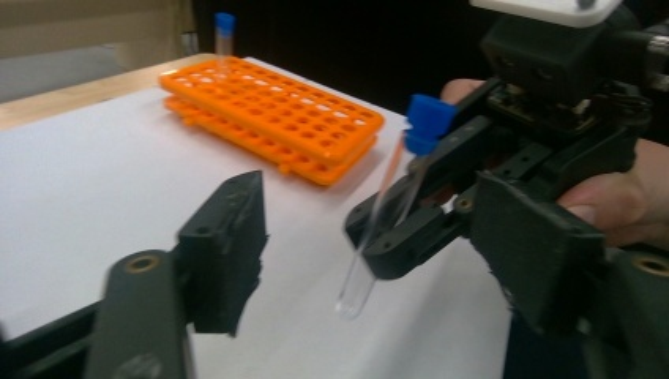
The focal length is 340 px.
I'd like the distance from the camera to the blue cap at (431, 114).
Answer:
11.8 centimeters
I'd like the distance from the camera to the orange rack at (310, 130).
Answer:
34.8 centimeters
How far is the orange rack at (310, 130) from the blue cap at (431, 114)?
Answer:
23.9 centimeters
